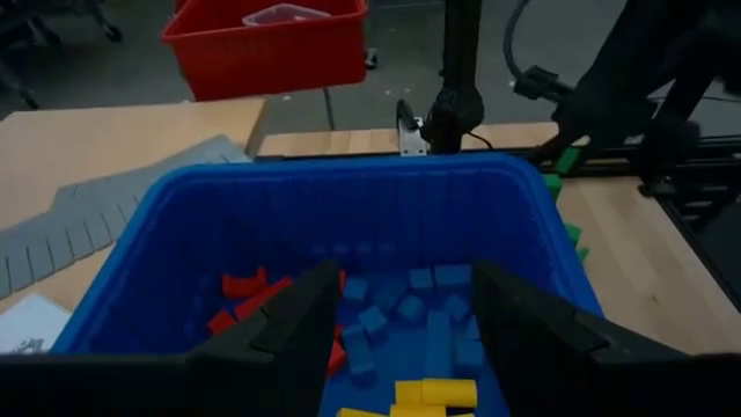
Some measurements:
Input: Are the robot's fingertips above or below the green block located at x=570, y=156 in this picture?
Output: below
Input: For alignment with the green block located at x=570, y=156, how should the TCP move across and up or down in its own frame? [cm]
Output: 23.4 centimetres right and 3.9 centimetres down
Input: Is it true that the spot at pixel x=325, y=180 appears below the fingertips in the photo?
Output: no
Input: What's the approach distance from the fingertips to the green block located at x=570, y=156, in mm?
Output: around 363 millimetres
